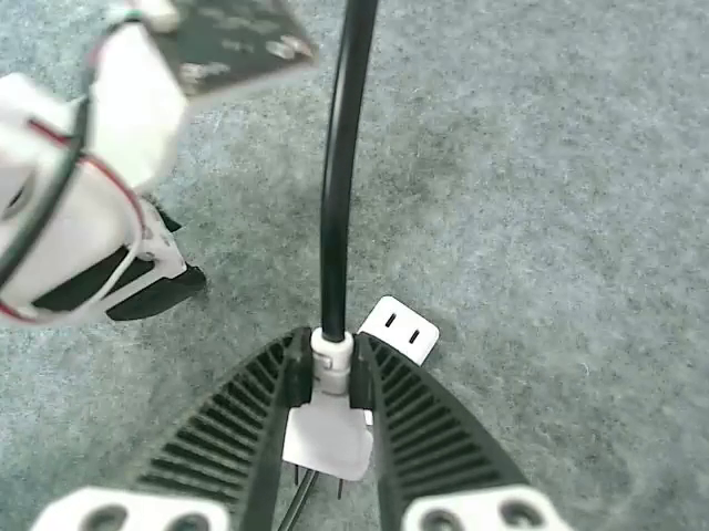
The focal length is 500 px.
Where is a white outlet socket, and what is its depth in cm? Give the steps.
Pixel: (400, 329)
Opposite edges: (371, 311), (433, 346)
Size in pixels = sqrt((433 - 371)**2 + (346 - 311)**2) = 71 px
True size ~ 3.0 cm
Depth = focal length * true size / size in pixels = 500 * 3.0 / 71 = 21.1 cm
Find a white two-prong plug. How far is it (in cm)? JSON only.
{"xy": [327, 434], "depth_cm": 12.4}
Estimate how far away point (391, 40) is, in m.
0.271
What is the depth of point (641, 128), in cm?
25.5
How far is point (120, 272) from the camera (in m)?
0.159
